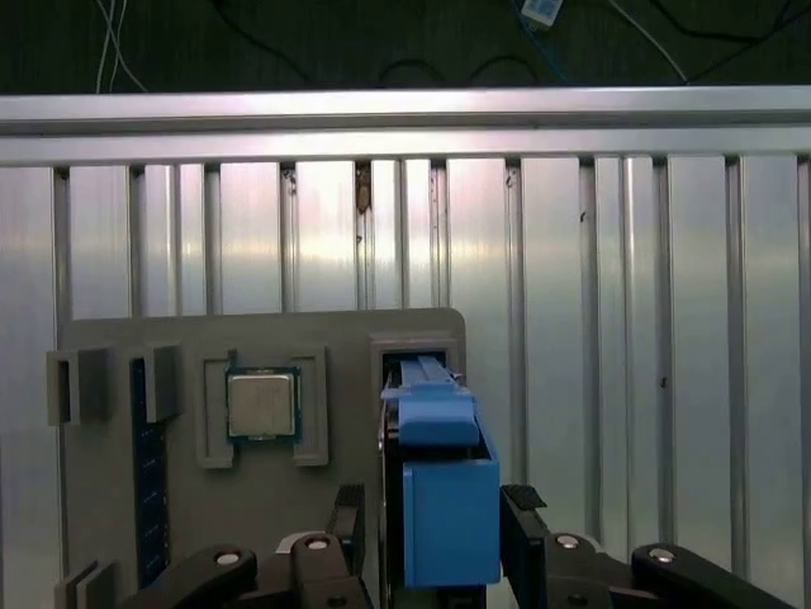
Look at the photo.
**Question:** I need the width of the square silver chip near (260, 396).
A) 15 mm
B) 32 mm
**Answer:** B

